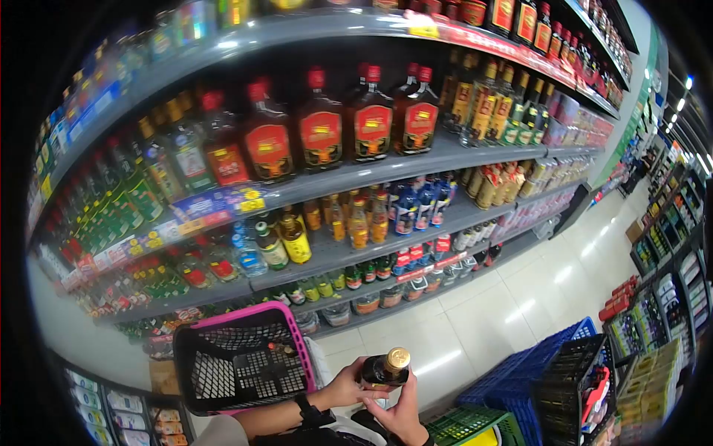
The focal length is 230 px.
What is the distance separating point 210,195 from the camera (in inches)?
15.02

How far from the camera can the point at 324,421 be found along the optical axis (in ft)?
1.090

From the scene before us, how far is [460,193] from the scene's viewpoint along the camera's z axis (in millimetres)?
995

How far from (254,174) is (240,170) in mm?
32

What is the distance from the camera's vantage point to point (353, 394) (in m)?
0.335

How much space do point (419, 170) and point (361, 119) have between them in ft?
0.721

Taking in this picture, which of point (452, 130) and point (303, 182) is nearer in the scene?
point (303, 182)

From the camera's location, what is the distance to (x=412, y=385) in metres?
0.337

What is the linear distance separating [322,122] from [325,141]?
4.4 cm

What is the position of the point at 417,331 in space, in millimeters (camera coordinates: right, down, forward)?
(291, 679, 1396)

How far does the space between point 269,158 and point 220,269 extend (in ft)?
1.316

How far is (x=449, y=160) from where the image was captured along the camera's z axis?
58.6 centimetres

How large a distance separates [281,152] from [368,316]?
1.120 m

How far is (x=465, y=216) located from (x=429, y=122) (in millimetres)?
561

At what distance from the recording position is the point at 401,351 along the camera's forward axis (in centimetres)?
25.9

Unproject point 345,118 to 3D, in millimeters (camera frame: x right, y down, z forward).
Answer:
(-58, -220, 413)

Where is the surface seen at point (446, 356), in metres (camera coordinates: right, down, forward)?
(0.468, 0.821, 1.257)

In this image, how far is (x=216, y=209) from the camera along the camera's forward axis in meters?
0.404

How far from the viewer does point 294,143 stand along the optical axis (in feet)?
1.343

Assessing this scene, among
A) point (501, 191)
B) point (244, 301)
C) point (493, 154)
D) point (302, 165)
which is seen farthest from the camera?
point (501, 191)

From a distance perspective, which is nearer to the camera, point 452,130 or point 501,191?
point 452,130

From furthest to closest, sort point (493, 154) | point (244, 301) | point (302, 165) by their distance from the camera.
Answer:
1. point (244, 301)
2. point (493, 154)
3. point (302, 165)

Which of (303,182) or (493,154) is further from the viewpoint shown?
(493,154)
